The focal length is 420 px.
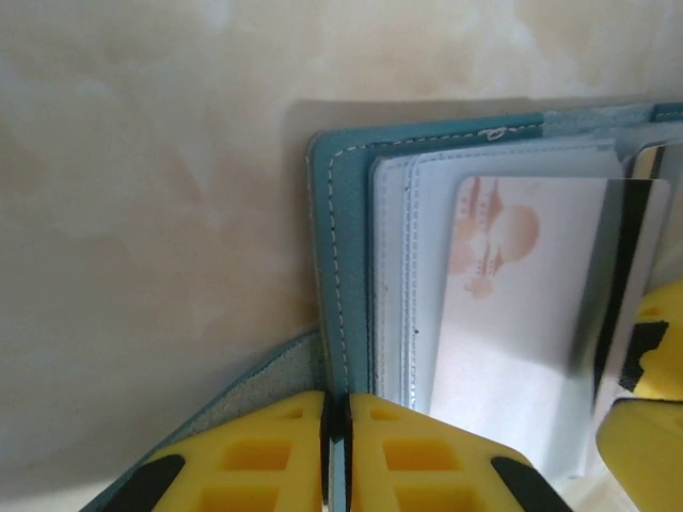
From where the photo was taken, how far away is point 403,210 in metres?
0.090

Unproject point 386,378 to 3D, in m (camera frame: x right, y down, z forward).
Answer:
(0.013, 0.029, 0.101)

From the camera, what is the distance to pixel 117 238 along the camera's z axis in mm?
69

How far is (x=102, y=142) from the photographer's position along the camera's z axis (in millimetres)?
63

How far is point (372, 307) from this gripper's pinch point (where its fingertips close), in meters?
0.025

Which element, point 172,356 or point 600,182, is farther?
point 600,182

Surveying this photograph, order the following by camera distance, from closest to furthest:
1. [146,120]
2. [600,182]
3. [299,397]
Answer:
[146,120] < [299,397] < [600,182]

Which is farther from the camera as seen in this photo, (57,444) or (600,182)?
(600,182)

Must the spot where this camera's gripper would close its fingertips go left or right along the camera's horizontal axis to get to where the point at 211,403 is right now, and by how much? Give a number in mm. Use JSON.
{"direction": "left", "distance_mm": 25}

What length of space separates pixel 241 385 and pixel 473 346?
6.2 cm

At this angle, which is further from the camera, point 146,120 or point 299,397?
point 299,397

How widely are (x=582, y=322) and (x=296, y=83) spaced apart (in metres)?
0.105

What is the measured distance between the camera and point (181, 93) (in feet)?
0.215

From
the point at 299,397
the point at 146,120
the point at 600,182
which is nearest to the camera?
the point at 146,120

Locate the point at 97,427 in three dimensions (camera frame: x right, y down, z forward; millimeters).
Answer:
(-44, 31, 78)

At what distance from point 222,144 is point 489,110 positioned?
0.059m

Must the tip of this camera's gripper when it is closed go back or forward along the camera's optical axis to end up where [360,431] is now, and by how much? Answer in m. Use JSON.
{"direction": "back", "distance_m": 0.023}

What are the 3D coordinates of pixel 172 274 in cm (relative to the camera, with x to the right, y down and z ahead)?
(-2.9, 0.3, 7.4)

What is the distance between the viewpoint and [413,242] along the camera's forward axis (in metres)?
0.093

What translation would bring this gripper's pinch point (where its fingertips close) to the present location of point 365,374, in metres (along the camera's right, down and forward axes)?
(0.006, -0.007, 0.004)

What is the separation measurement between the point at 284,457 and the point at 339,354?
0.097ft

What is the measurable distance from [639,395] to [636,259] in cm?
3.9

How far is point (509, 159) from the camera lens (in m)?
0.098

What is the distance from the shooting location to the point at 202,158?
2.76 inches

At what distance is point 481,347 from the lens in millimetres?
113

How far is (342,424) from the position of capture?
0.099 metres

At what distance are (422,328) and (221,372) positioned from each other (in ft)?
0.157
